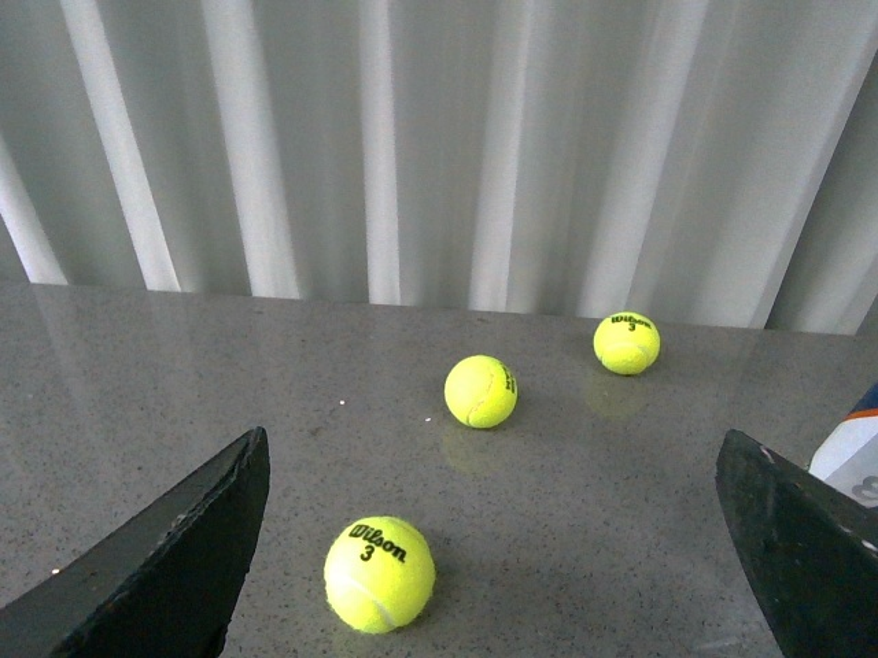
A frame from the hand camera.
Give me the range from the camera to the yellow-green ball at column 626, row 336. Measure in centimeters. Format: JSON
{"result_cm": 57.4}
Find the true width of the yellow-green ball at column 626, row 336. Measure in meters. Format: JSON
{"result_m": 0.066}
